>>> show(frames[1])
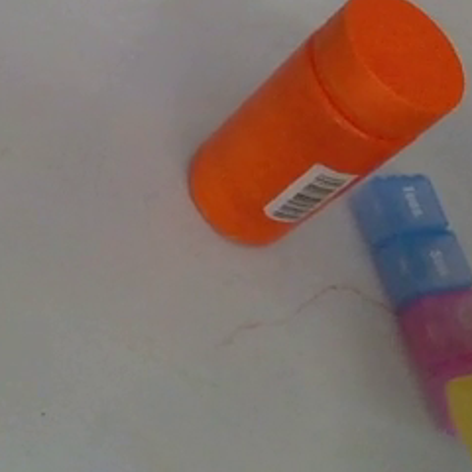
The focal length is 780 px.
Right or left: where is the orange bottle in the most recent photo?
right
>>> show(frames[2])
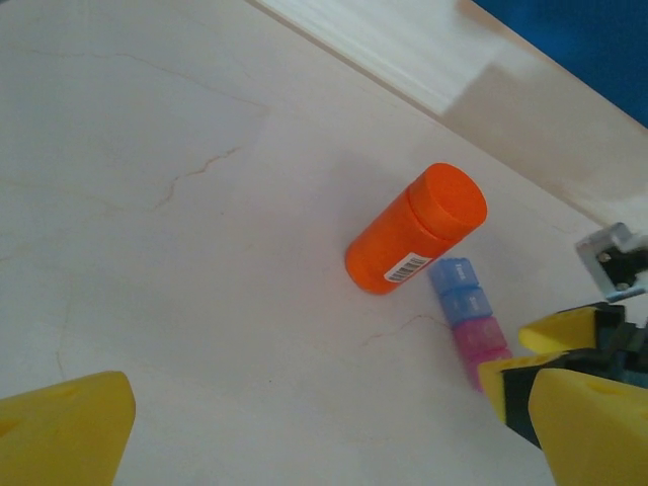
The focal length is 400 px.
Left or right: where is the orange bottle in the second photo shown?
right
